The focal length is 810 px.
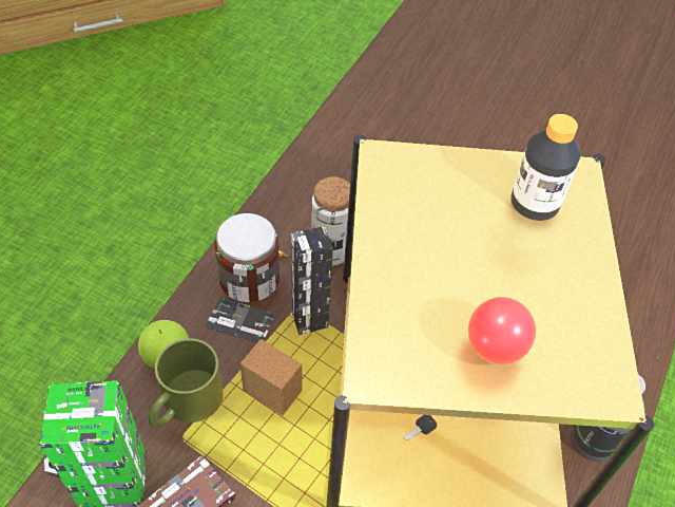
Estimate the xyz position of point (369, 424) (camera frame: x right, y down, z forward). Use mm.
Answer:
(42, 224, 1065)

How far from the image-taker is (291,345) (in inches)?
45.16

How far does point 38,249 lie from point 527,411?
5.102 ft

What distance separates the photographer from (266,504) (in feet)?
3.322

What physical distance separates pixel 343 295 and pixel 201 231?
0.948 m

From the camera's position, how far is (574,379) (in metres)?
0.797

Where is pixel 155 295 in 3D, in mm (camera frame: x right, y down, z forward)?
(-433, 99, 1957)

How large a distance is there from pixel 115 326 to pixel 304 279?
0.982m

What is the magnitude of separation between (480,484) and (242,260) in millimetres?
428

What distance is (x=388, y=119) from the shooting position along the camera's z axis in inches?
56.11

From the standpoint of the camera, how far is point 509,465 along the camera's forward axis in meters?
1.037

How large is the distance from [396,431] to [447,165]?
35.6 centimetres

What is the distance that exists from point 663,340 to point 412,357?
1.804ft

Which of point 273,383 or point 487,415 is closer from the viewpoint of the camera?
point 487,415

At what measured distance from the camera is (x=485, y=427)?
42.02 inches

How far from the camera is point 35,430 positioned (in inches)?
68.67

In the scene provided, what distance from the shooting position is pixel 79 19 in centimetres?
243.6

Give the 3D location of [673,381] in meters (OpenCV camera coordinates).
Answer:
(0.787, 0.300, 1.866)

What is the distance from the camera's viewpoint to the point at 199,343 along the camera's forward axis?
1054 mm
